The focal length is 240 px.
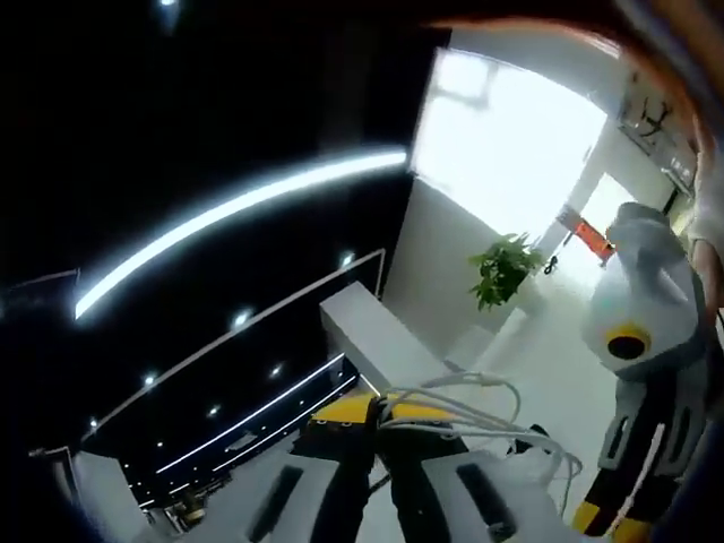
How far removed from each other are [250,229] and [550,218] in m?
2.789

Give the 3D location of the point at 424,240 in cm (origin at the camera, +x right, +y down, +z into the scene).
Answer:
(64.6, -57.0, 293.3)

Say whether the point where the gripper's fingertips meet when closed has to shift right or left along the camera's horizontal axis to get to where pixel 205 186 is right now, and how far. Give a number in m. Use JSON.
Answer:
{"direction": "left", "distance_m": 1.323}

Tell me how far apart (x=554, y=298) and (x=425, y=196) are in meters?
2.260

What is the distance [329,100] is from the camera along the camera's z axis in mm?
1580

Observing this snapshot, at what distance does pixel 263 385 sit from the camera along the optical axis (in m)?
3.542

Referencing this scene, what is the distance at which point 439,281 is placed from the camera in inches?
118.27

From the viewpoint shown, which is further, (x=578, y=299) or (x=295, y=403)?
(x=295, y=403)

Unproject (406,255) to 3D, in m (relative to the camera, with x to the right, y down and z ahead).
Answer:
(0.460, -0.423, 3.285)

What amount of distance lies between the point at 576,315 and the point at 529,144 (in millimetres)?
1963

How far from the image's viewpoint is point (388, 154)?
2162 millimetres

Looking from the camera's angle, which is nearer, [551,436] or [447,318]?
[551,436]

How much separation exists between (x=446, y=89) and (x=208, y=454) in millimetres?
7457

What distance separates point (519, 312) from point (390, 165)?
7.152 ft

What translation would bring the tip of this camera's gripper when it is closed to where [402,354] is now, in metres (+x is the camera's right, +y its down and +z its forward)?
(0.359, 0.816, 2.765)

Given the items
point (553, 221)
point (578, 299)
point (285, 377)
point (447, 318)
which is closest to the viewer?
point (578, 299)

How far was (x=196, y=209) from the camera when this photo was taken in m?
1.419

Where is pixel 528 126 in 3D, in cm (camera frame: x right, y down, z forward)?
(135.8, -139.5, 139.8)

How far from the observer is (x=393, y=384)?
2.659 m

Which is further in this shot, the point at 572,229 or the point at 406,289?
the point at 406,289

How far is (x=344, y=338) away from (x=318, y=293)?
695mm

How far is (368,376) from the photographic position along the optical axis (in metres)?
3.053

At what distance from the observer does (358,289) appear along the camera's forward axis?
335.1cm

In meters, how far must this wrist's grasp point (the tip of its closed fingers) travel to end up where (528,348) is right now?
0.625

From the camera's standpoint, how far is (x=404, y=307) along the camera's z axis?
3.760m

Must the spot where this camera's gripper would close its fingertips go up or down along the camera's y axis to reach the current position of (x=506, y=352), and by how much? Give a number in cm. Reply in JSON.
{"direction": "down", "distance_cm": 19.8}

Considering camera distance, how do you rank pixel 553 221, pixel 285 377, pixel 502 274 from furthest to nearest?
1. pixel 285 377
2. pixel 553 221
3. pixel 502 274
